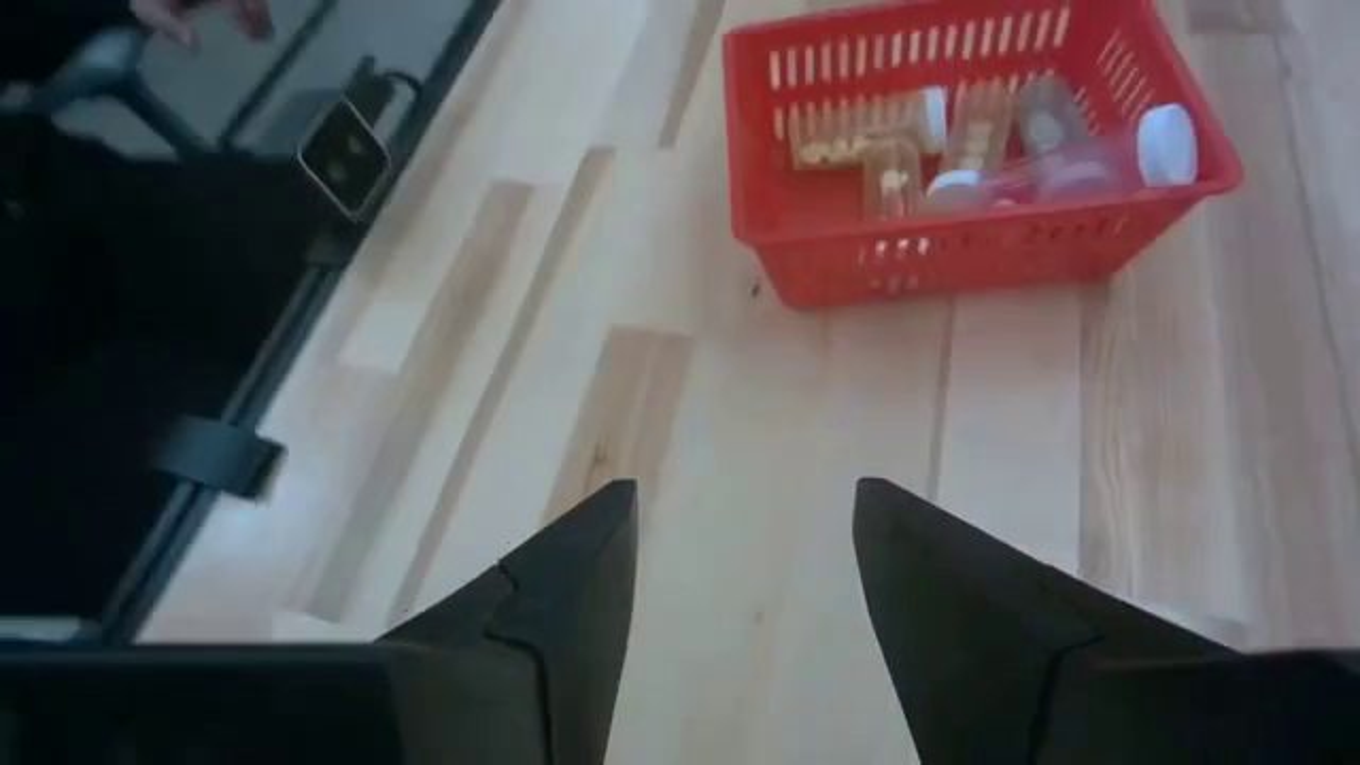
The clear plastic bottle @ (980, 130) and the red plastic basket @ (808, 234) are 11.4 centimetres apart.
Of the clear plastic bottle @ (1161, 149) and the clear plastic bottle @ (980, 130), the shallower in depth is the clear plastic bottle @ (1161, 149).
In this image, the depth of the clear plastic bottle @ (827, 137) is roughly 30.2 centimetres.
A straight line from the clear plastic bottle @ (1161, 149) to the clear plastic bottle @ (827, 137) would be 12.8 centimetres long.
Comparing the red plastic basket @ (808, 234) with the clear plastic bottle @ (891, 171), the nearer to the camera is the red plastic basket.
